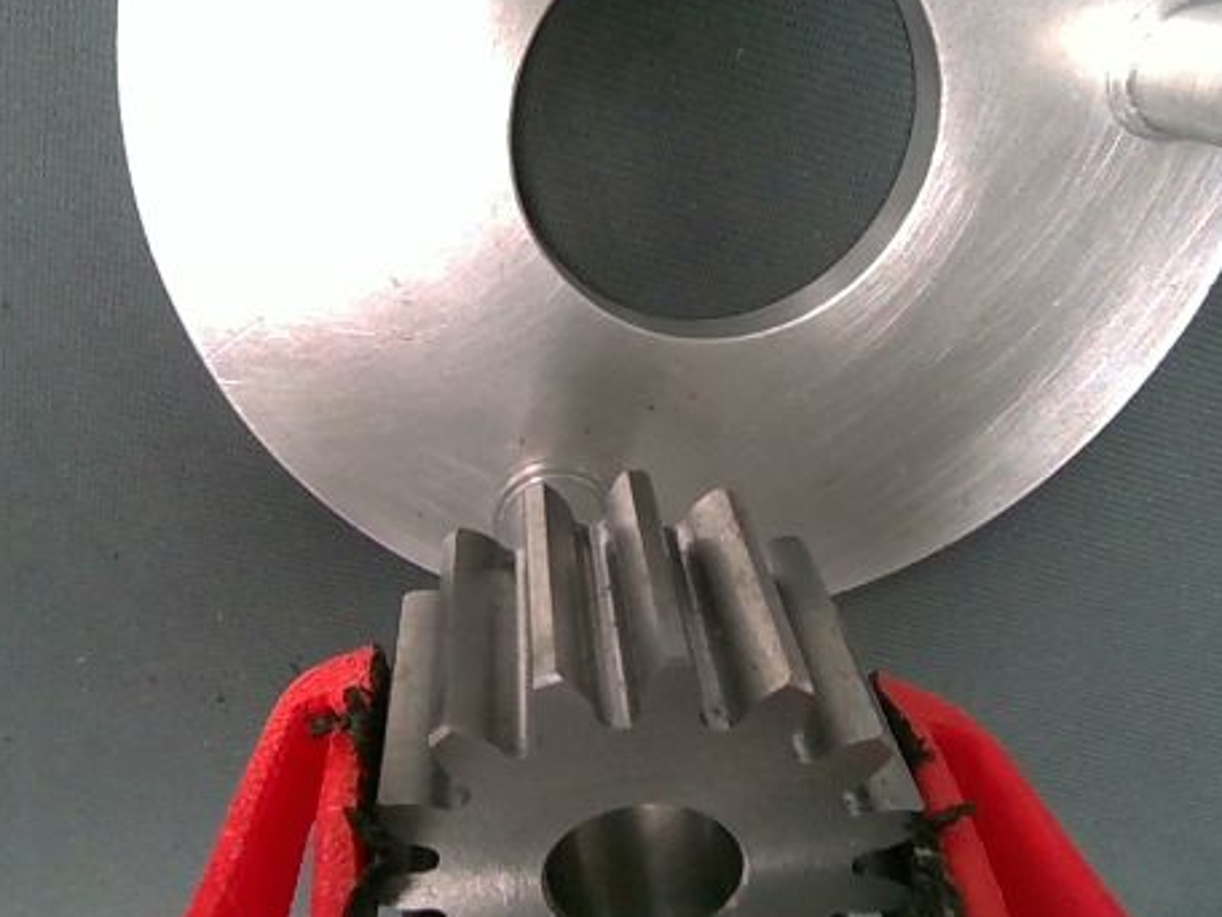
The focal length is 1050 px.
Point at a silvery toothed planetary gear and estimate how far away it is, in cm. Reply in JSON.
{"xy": [644, 781], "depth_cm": 7.5}
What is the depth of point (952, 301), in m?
0.13
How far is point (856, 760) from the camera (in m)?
0.07
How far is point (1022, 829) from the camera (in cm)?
7.3
